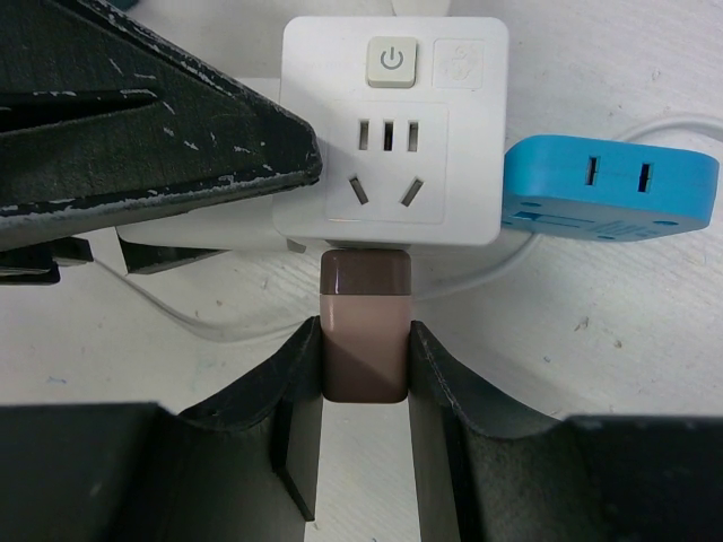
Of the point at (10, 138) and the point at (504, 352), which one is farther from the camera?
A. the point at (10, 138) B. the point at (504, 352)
B. the point at (504, 352)
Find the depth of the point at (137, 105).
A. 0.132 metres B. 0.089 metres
B. 0.089 metres
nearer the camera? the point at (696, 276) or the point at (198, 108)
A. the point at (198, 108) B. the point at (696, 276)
A. the point at (198, 108)
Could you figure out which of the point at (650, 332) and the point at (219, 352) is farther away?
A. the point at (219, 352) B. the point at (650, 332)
A. the point at (219, 352)
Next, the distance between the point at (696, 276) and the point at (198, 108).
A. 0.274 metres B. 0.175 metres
B. 0.175 metres
